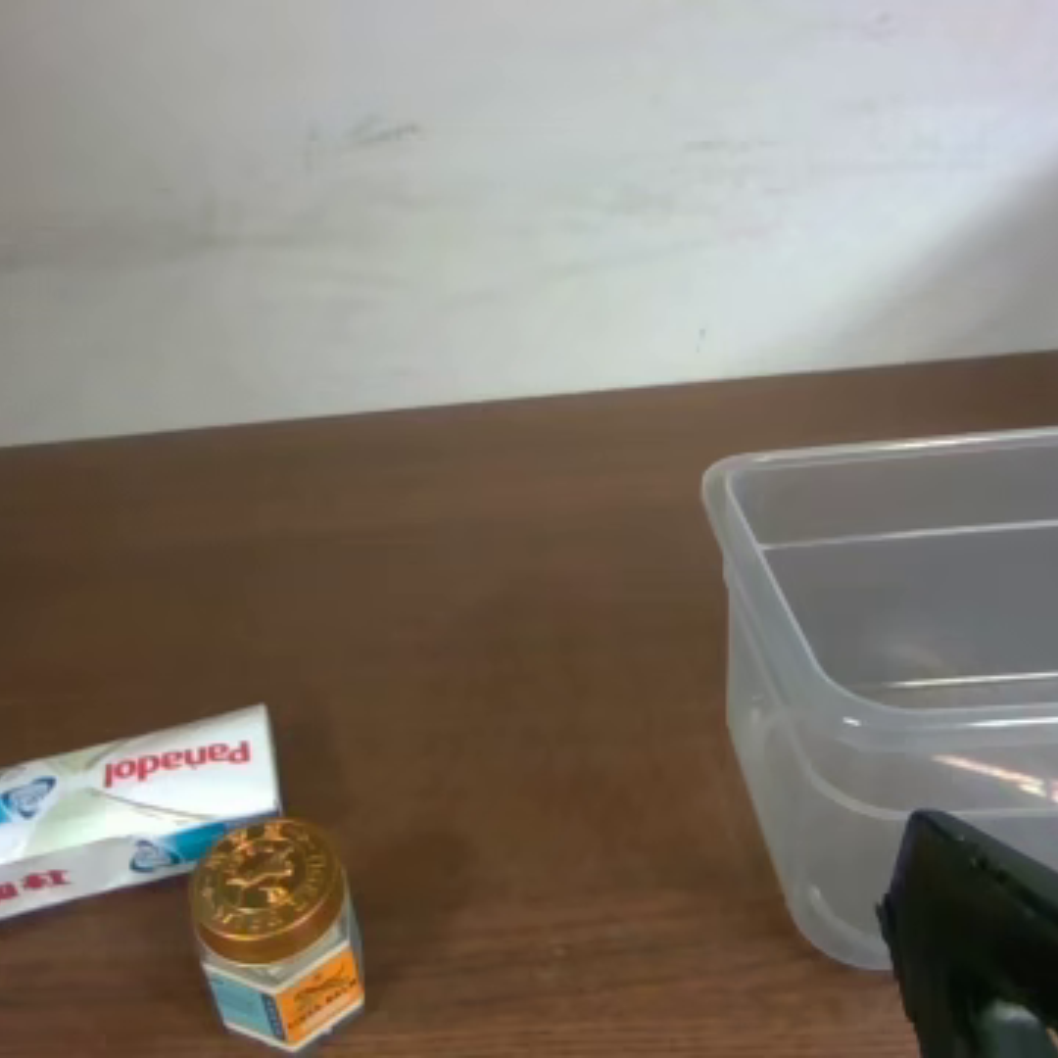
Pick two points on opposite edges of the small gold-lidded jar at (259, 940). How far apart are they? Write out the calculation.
True size ≈ 4.0 cm
Opposite edges: (200, 955), (354, 918)
Apparent size = √((354 - 200)² + (955 - 918)²) = 158 px
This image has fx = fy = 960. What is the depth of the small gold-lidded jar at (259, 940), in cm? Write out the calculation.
Depth = focal length · true size / apparent size = 960 · 4.0 / 158 = 24.3 cm
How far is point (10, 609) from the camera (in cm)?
46.6
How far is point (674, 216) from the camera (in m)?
0.57
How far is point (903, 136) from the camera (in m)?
0.55
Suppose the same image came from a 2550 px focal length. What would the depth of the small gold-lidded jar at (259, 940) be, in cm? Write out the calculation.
Depth = focal length · true size / apparent size = 2550 · 4.0 / 158 = 64.6 cm
